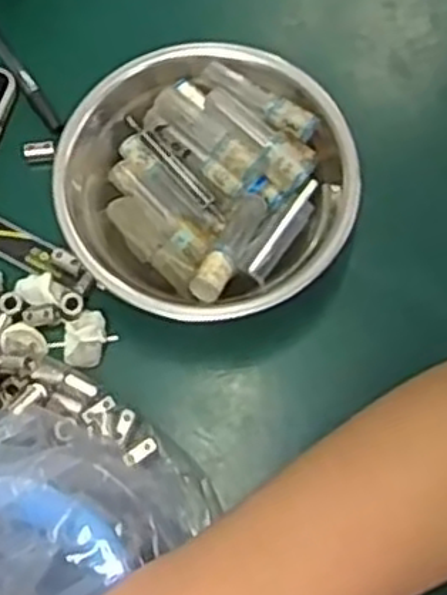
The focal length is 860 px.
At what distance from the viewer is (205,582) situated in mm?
270

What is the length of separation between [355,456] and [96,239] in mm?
146

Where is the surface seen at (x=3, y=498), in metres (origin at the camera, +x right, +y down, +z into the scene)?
(-0.073, 0.065, 0.293)

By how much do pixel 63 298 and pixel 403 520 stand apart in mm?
176

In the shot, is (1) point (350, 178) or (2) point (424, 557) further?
(1) point (350, 178)

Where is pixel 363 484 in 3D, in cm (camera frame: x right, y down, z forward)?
(4.6, 6.1, 29.4)

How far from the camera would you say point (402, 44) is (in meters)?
0.442

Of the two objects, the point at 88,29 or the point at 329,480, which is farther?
the point at 88,29

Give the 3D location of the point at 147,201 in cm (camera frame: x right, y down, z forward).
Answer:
(-3.5, -4.5, 39.4)

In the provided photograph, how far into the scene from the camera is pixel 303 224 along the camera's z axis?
0.382 meters

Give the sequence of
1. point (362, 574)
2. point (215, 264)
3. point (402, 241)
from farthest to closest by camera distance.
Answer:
point (402, 241), point (215, 264), point (362, 574)

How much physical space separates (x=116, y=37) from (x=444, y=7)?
0.178 m

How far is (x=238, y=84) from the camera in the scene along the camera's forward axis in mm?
381

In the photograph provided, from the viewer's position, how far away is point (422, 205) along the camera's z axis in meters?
0.416

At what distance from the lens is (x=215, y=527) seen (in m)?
0.291

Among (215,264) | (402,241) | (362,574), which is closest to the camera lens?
(362,574)

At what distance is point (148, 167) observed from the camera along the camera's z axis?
0.390 m

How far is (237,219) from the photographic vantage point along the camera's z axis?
0.393 meters

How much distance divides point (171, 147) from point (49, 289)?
84 millimetres

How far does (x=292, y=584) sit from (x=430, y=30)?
29.8 cm

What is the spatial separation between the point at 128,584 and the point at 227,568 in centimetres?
3.1

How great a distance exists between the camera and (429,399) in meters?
0.317

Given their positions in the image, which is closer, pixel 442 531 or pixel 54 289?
pixel 442 531
